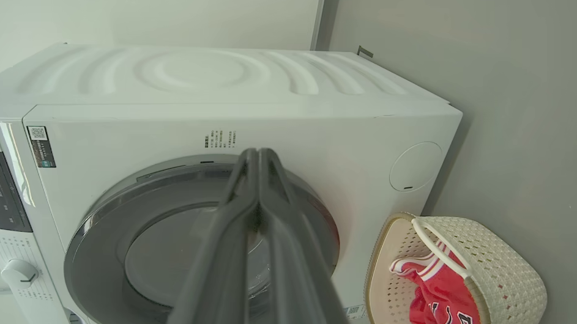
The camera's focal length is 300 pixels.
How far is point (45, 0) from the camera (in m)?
0.83
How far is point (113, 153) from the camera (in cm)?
43.1
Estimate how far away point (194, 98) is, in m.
0.48
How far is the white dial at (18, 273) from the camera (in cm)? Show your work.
True size ≈ 5.3 cm
Opposite edges: (8, 262), (30, 285)
Size in the image = sqrt((30 - 8)^2 + (285 - 262)^2) = 32 px
Distance = focal length * true size / size in the image = 300 * 5.3 / 32 = 49.7 cm
